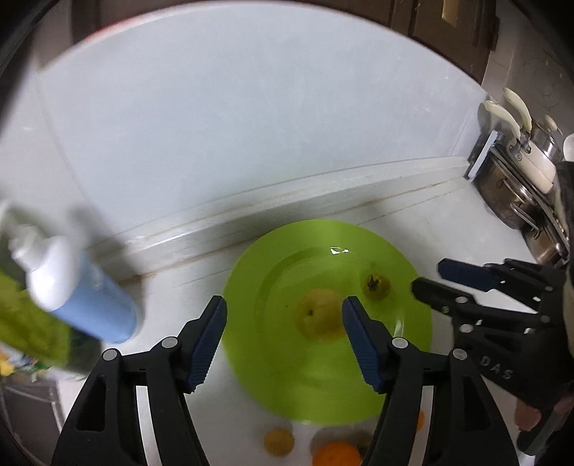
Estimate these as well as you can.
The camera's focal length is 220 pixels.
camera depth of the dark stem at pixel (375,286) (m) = 0.21
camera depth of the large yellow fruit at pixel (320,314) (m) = 0.20
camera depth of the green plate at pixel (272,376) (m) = 0.17
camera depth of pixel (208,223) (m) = 0.23
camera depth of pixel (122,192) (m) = 0.16
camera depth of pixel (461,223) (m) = 0.32
